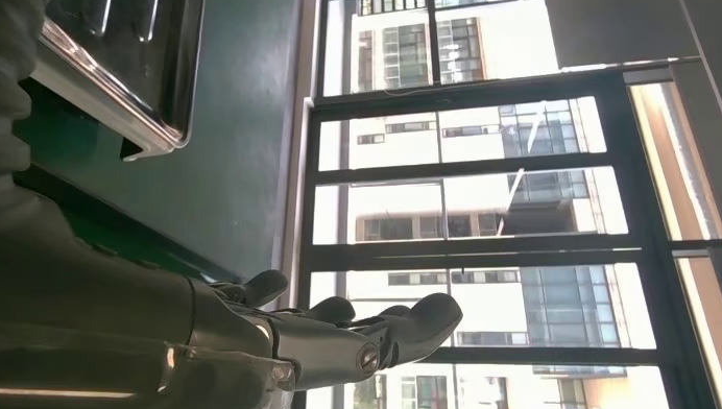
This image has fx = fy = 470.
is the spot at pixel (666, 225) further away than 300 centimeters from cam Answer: no
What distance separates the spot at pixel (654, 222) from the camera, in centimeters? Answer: I'd estimate 172.2 centimeters.
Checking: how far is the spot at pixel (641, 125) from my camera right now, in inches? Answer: Maybe 70.9 inches.
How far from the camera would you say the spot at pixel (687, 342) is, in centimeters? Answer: Maybe 161.6 centimeters.
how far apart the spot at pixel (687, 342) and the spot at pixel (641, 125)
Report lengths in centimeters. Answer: That's roughly 78.2 centimeters.
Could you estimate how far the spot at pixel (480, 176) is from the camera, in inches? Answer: Roughly 76.2 inches from the viewpoint.
